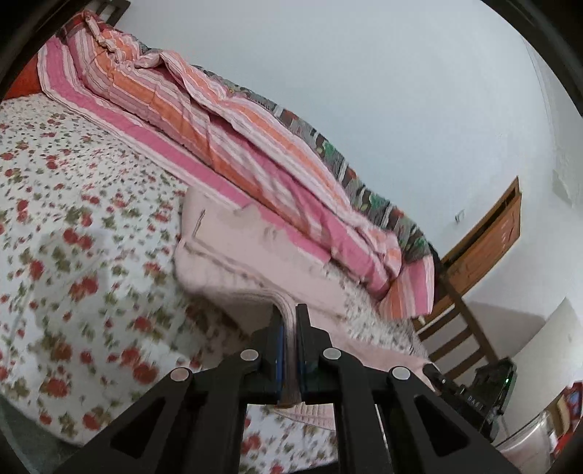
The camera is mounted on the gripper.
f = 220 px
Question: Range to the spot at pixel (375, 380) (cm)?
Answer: The spot at pixel (375, 380) sits about 7.0 cm away.

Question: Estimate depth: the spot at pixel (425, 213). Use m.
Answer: 1.131 m, roughly.

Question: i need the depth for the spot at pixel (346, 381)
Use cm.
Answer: The camera is 6.5 cm from the spot at pixel (346, 381).

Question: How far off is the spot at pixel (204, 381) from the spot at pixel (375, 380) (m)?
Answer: My estimate is 0.063 m.

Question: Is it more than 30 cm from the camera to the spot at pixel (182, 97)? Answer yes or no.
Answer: yes

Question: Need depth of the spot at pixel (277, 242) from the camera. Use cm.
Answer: Maybe 50.7 cm.

